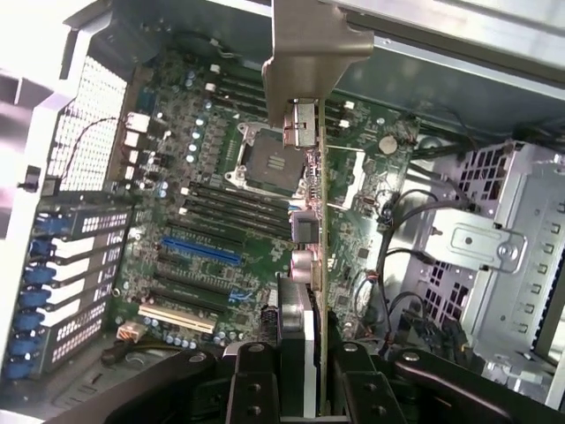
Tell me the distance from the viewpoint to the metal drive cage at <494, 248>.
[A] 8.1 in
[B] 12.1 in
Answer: [B]
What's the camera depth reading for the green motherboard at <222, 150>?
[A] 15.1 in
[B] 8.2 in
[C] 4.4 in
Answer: [A]
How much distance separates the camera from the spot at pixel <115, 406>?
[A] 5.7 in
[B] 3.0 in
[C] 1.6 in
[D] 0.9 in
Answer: [B]
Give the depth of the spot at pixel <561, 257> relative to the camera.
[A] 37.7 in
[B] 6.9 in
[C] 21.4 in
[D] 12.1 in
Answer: [D]
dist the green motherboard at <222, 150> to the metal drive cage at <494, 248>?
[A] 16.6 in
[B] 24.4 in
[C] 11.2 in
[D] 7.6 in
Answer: [C]
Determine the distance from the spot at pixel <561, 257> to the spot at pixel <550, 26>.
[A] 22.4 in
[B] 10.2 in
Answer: [B]
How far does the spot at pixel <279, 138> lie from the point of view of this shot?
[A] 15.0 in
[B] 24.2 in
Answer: [A]
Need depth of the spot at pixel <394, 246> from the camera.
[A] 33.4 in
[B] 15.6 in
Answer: [B]
